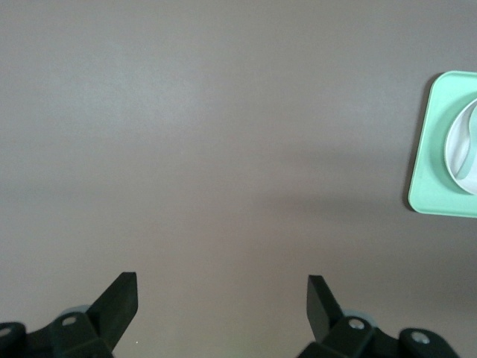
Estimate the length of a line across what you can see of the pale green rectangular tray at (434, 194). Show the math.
Real span ~ 26.6 cm
Edges: (442, 74), (442, 214)
Apparent span = 214 - 74 = 140 px
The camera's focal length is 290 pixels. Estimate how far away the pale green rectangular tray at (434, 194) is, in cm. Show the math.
Depth = focal length * real span / apparent span = 290 * 26.6 / 140 = 55.1 cm
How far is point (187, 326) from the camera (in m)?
0.626
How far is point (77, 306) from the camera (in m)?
0.617
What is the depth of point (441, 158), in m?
0.545
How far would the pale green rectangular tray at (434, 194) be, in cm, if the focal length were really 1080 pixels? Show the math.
Depth = focal length * real span / apparent span = 1080 * 26.6 / 140 = 205.2 cm
